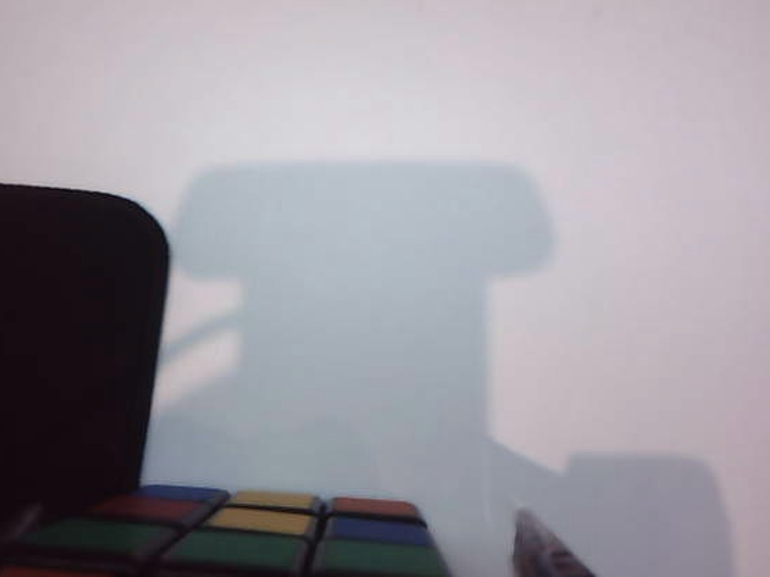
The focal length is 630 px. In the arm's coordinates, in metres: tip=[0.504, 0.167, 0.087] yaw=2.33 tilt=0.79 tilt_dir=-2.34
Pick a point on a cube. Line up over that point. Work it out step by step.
Cube: at (231, 544)
Where the gripper would land: (275, 509)
Gap right in the image ~ -0.006 m
Gap up in the image ~ -0.004 m
Image right, in the arm's axes = (cos(yaw), sin(yaw)) = (cos(2.33), sin(2.33)) = (-0.688, 0.725)
Image up, in the arm's axes = (-sin(yaw), cos(yaw)) = (-0.725, -0.688)
Move = gap right * image right + gap up * image up = -0.006 * (-0.688, 0.725) + (-0.004) * (-0.725, -0.688) = (0.007, -0.002) m
Goal = tip + move = (0.504, 0.167) + (0.007, -0.002) = (0.511, 0.165) m
Distance to move = sqrt(0.007**2 + (-0.002)**2) = 0.007 m
Lined up before moving (within 0.02 m)? 0.007 < 0.02, so yes
